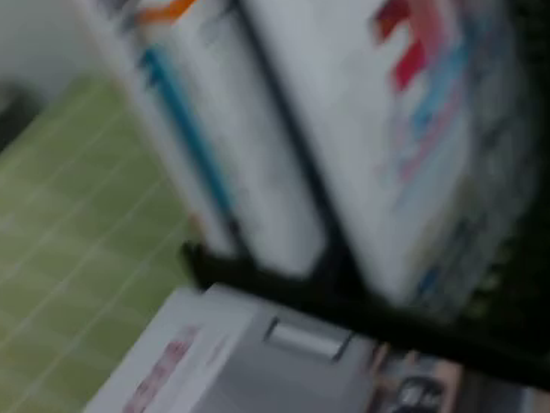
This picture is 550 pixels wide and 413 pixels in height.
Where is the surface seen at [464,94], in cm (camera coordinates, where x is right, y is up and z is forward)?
(11.1, 6.6, 53.0)

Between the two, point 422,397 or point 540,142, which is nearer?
point 422,397

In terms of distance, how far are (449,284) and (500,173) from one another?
84mm

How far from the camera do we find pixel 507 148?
0.585 meters

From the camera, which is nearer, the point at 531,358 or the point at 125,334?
the point at 531,358

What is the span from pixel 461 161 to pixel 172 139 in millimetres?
189

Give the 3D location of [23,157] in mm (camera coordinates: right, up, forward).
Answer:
(-214, 42, 765)

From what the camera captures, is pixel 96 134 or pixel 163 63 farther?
pixel 96 134

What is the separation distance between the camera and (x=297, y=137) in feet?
1.520

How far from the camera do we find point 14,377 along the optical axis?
59.7cm

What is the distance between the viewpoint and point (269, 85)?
1.438ft

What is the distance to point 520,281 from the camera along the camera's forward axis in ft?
1.790

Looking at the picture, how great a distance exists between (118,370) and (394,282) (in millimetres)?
157

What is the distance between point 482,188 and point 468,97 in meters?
0.065

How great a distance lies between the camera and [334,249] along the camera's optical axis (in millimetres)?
508

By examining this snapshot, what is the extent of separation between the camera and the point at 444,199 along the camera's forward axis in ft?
1.749

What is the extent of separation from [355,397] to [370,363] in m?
0.021

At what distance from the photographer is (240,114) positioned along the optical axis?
425 millimetres

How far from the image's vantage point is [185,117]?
0.427 m

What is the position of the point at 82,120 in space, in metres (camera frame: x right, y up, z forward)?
(-0.169, 0.076, 0.789)

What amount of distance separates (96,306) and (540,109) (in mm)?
328
